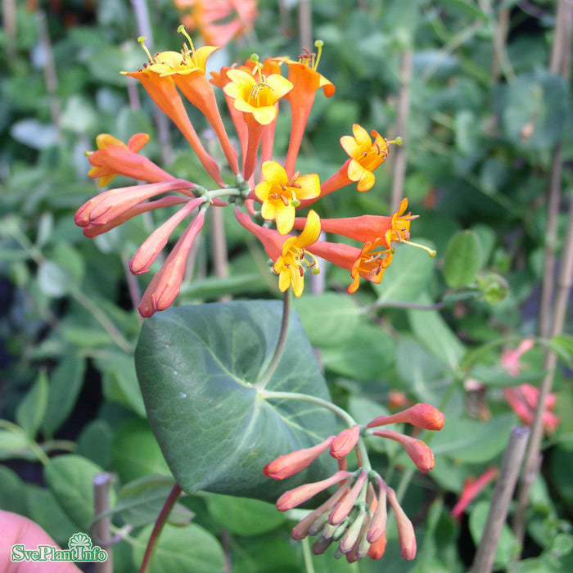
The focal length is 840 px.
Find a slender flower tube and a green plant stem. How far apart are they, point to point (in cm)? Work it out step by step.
Slender flower tube: pixel (173, 110), depth ≈ 22.7 cm
Green plant stem: pixel (327, 407), depth ≈ 22.5 cm
Offset in the image plane ≈ 9.0 cm
Depth offset = 22.7 - 22.5 = 0.2 cm
Straight-line distance = √(offset in the image plane² + depth offset²) = √(9.0² + 0.2²) = 9.0 cm
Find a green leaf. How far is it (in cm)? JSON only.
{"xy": [227, 397], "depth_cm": 22.6}
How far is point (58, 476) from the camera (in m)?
0.297
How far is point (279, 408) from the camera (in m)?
0.244
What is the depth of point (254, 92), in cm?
21.4
